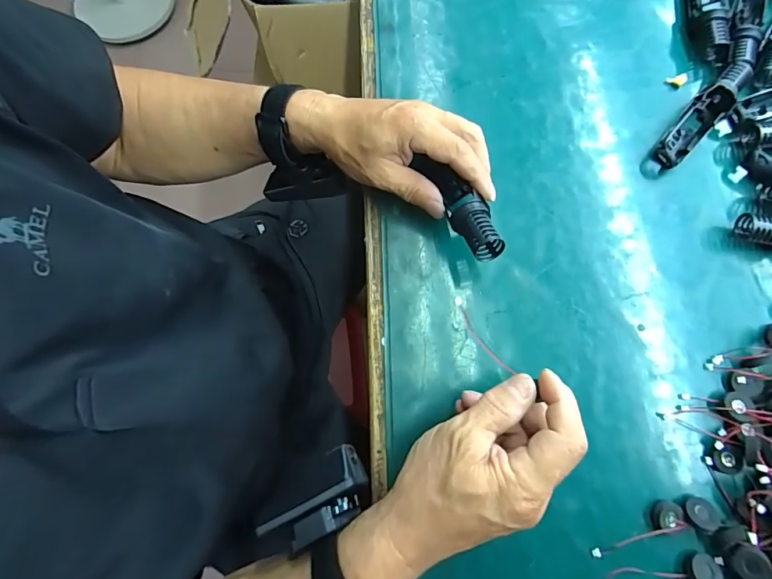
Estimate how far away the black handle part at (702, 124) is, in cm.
39.3
